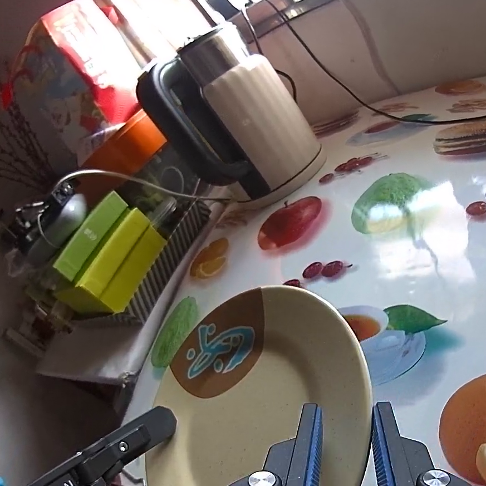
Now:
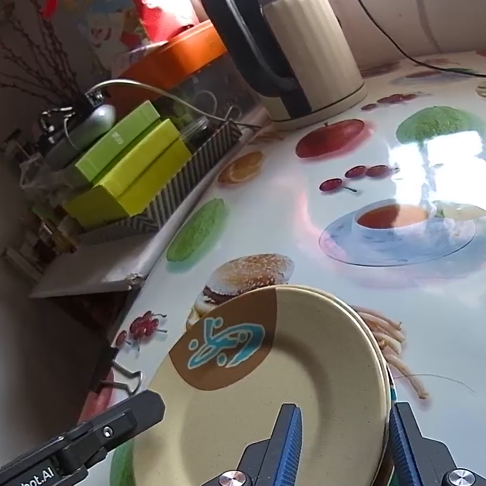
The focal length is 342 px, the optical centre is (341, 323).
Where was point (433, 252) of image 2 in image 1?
[383, 374]
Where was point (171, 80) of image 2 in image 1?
[135, 163]
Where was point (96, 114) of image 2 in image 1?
[66, 210]
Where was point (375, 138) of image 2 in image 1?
[331, 224]
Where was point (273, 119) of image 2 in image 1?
[236, 200]
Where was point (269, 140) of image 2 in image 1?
[234, 223]
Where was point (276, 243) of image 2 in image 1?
hidden
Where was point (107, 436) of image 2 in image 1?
moved
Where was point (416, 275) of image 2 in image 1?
hidden
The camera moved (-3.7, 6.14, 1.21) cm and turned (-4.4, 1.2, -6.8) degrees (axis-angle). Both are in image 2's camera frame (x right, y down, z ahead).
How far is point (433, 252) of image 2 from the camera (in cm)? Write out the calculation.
In image 1: (383, 374)
Lens distortion: small
With the camera's turn undone = (383, 374) rotated by (4.4, -1.2, 6.8) degrees = (371, 352)
Disparity in y = 352 − 252 = 100 px
Pixels from centre = 352 − 323 = 29 px
Depth = (focal length × move down − pixels from centre × move ahead) / disparity = (342 × 6.14 − 29 × 1.21) / 100 = (2099.88 − 35.09) / 100 = 2064.79 / 100 = 20.6 cm
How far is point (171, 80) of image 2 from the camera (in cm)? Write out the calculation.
In image 1: (135, 163)
Lens distortion: too large to triangulate
Estimated depth ≈ 39.4 cm
